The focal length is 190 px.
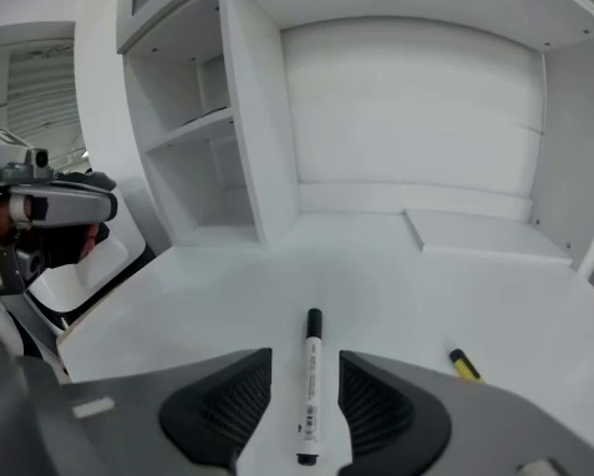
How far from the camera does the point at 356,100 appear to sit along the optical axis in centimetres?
39.7

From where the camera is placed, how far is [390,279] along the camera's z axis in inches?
9.80

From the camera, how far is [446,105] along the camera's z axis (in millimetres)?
327

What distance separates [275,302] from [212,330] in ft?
0.295

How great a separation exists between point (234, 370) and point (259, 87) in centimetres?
41.2

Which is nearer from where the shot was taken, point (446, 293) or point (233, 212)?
point (446, 293)

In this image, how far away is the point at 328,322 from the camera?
0.201m

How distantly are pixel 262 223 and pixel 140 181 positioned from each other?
83.9cm

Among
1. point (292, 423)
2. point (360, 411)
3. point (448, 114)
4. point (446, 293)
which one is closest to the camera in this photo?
point (360, 411)

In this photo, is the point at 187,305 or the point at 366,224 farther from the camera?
the point at 366,224

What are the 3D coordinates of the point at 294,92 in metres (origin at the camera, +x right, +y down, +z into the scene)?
(-0.010, -0.376, 0.430)

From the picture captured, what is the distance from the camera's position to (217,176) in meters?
0.585

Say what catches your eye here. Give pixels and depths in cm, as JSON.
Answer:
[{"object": "yellow marker", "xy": [462, 364], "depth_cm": 11.3}, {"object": "black cap", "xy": [315, 322], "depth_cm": 19.2}]

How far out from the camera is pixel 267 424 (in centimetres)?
11.1

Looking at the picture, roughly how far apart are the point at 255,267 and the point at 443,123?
21.20 inches

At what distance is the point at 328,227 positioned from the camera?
1.430 ft

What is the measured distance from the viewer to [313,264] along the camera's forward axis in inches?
12.18

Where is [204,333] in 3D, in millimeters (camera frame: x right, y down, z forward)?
(-116, 116, 204)
